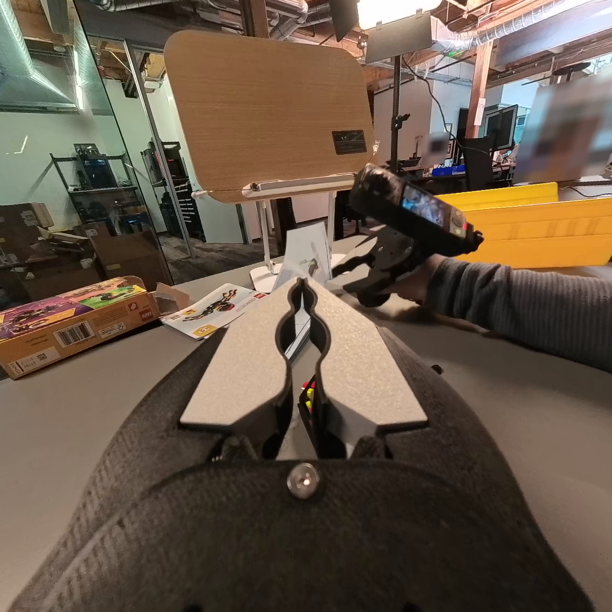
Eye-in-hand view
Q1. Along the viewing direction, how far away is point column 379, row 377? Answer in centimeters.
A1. About 7.7 cm

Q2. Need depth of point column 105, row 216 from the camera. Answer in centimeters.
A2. About 326.4 cm

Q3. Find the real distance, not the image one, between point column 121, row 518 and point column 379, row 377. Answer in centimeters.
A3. About 6.5 cm

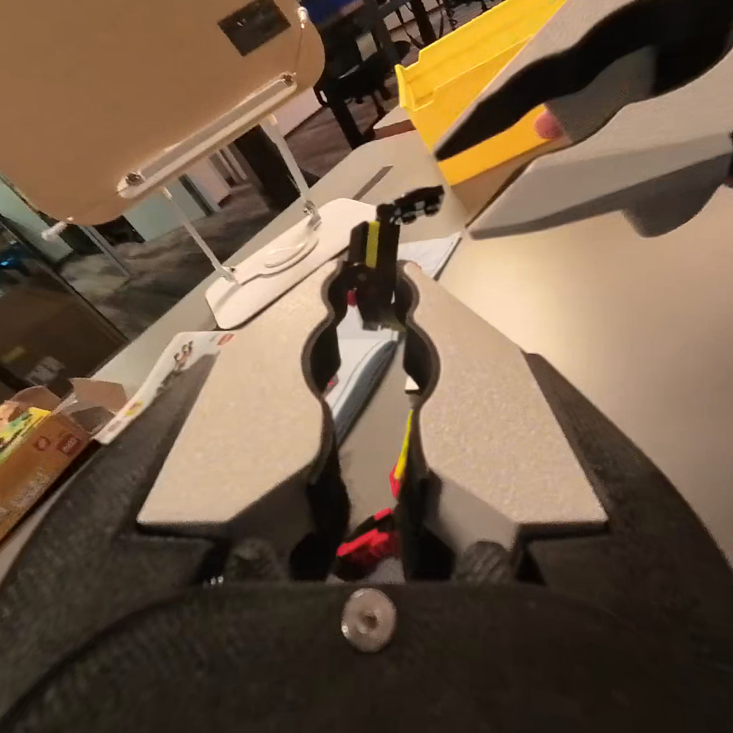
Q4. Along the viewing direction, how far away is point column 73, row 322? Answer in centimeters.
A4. About 248.2 cm

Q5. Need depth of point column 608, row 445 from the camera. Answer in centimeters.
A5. About 7.7 cm

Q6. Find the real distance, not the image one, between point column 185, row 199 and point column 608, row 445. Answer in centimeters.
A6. About 464.6 cm

